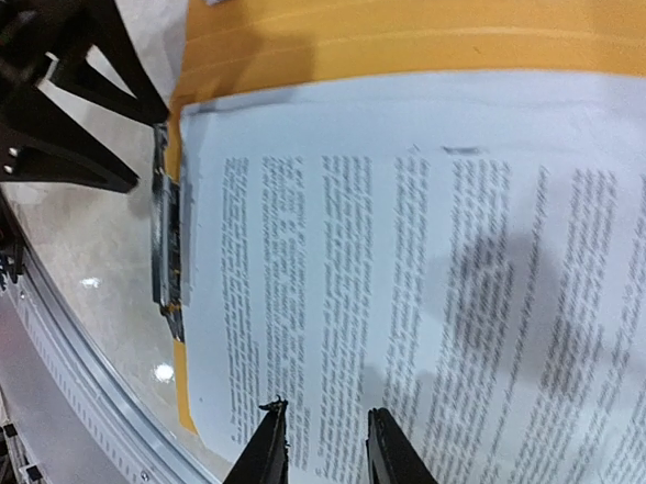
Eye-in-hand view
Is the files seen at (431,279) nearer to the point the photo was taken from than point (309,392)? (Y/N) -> Y
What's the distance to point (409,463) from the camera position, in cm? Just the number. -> 6.6
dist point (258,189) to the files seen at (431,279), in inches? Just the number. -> 3.4
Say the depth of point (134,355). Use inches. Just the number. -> 9.8
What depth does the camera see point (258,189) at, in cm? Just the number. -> 17.0
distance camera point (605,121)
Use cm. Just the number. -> 10.4
